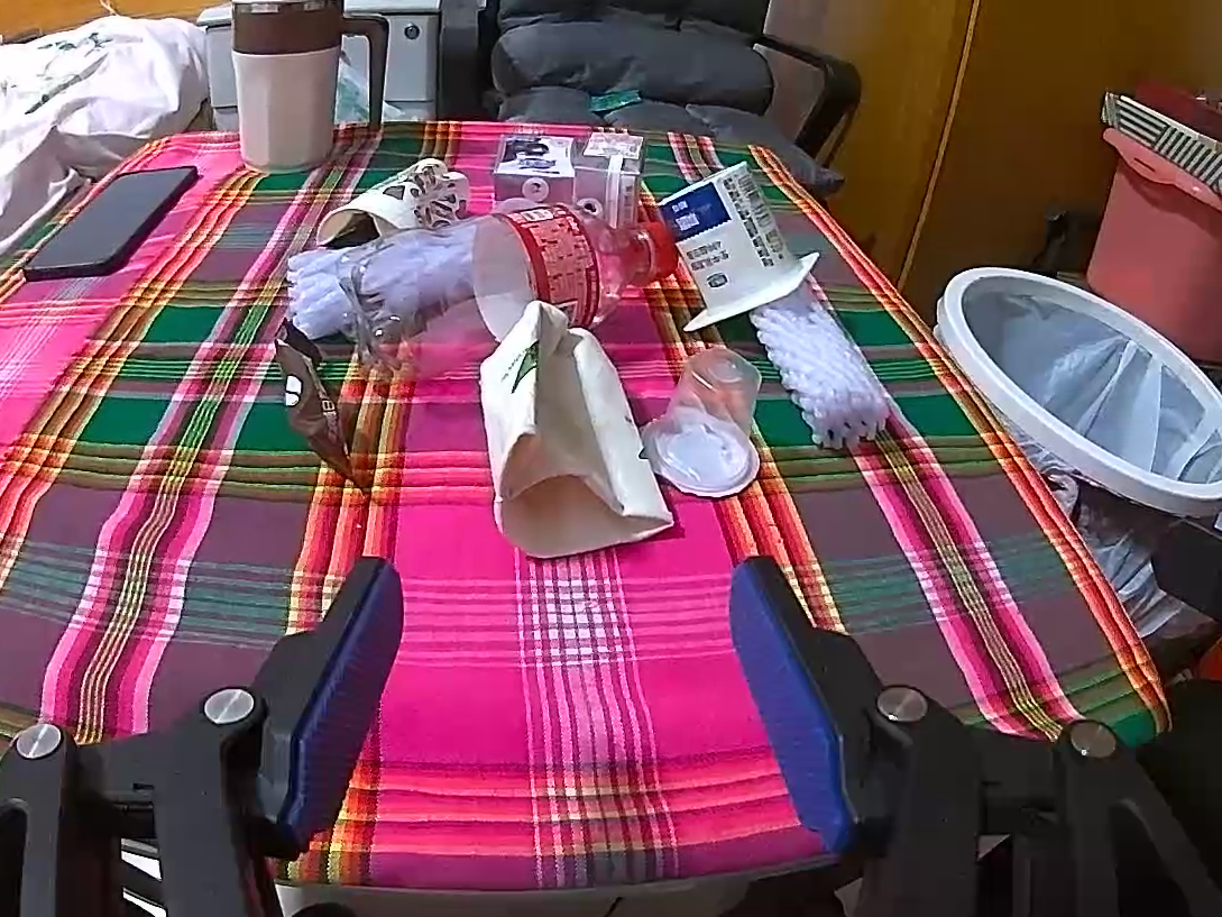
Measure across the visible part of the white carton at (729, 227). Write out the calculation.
Real size ≈ 6.2 cm
Endpoints: (710, 176), (760, 306)
Apparent size = √((760 − 710)² + (306 − 176)²) = 139 px
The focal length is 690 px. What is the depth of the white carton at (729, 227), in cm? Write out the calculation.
Distance from the camera = focal length × real size ÷ apparent size = 690 × 6.2 ÷ 139 = 30.8 cm
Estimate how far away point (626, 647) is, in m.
0.187
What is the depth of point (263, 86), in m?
0.420
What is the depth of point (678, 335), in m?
0.324
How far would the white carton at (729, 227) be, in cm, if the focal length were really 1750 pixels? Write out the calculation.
Distance from the camera = focal length × real size ÷ apparent size = 1750 × 6.2 ÷ 139 = 78.1 cm
